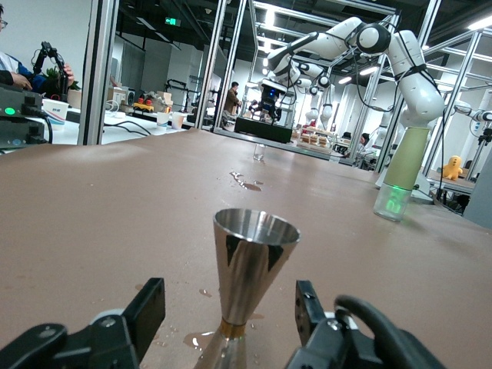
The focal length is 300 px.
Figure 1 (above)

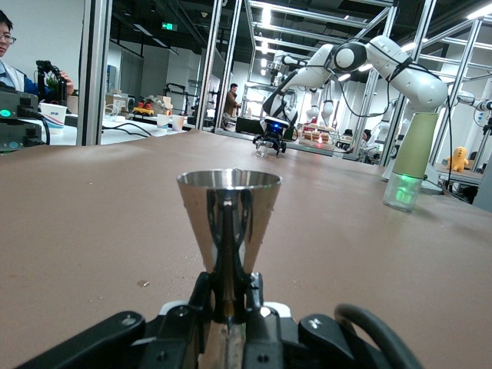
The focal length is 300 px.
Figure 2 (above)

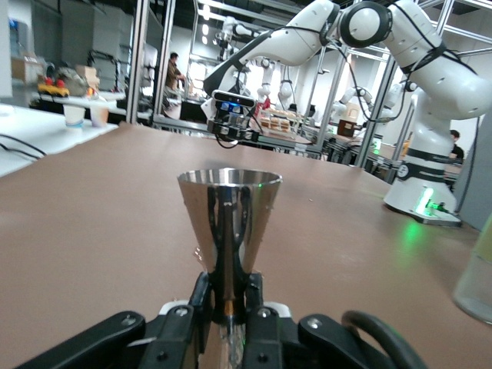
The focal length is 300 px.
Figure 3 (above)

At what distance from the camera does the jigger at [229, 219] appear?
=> 12 centimeters
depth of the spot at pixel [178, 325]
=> 11 centimeters
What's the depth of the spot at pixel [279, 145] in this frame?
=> 213 centimeters
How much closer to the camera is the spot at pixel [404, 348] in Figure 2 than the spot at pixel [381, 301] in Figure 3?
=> 33 centimeters
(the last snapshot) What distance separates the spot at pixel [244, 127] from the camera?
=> 82 centimeters
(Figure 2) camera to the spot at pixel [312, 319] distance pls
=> 11 centimeters
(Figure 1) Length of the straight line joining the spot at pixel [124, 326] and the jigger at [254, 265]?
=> 6 centimeters
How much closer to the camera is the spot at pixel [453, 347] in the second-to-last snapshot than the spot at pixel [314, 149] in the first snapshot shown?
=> 238 centimeters
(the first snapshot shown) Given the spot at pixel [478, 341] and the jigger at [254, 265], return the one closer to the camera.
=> The jigger at [254, 265]
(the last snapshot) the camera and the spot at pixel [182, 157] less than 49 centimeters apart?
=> Nope
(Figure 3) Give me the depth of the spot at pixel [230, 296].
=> 14 centimeters
